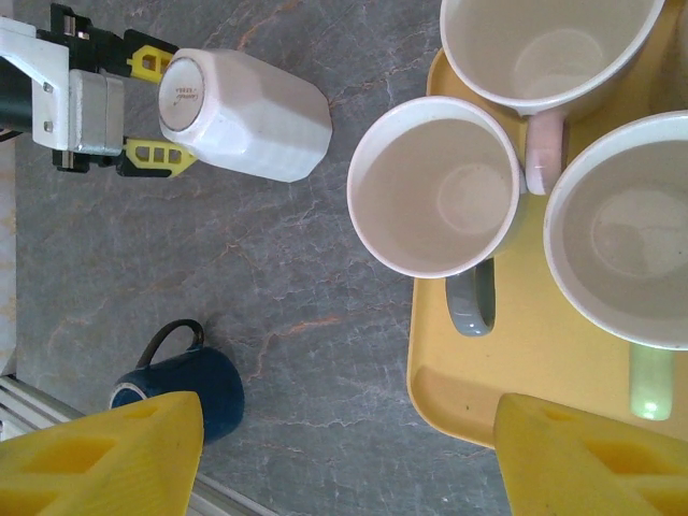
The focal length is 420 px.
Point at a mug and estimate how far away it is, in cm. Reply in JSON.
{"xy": [247, 113], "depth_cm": 26.3}
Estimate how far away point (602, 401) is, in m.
0.25
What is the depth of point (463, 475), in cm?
29.4
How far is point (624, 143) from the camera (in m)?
0.16
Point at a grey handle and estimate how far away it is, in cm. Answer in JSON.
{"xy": [464, 304], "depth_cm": 19.7}
